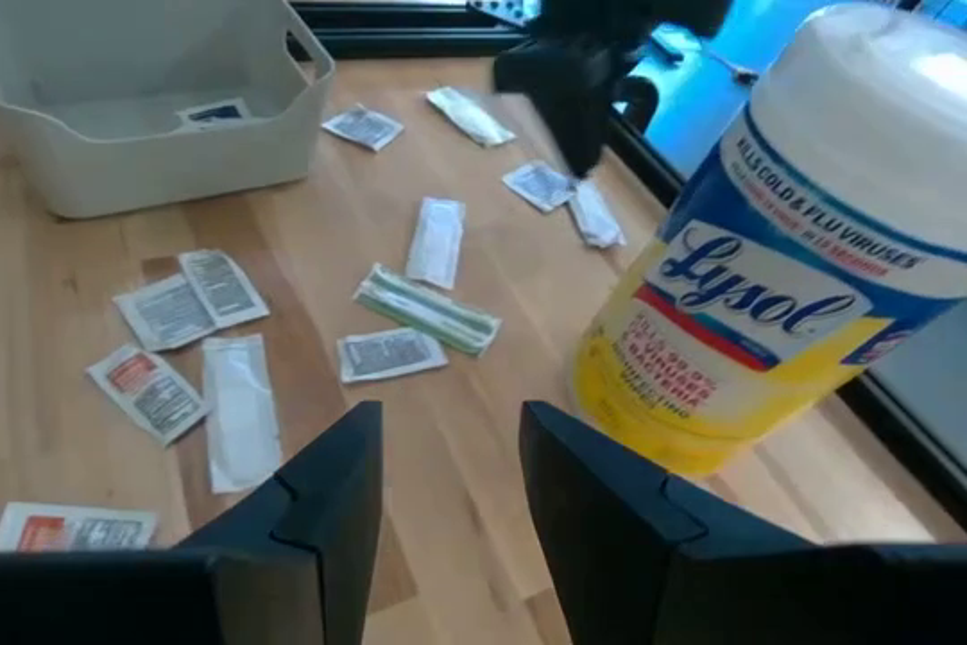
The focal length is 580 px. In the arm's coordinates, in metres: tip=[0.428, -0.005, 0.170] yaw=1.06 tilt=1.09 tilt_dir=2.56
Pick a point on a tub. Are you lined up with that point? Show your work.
Tub: pixel (753, 289)
Going straight down, the gripper lands: below the picture
Offset right in the picture ≈ 0.129 m
Offset up in the picture ≈ 0.097 m
Picture right, in the arm's axes = (cos(yaw), sin(yaw)) = (cos(1.06), sin(1.06)) = (0.489, 0.872)
Picture up, in the arm's axes = (-sin(yaw), cos(yaw)) = (-0.872, 0.489)
Move = offset right · picture right + offset up · picture up = 0.129 · (0.489, 0.872) + 0.097 · (-0.872, 0.489) = (-0.022, 0.160) m
Target = tip + move = (0.428, -0.005) + (-0.022, 0.160) = (0.406, 0.155) m
Distance to move = √((-0.022)² + 0.160²) = 0.162 m
Lined up (within 0.02 m)? 0.162 ≥ 0.02, so no
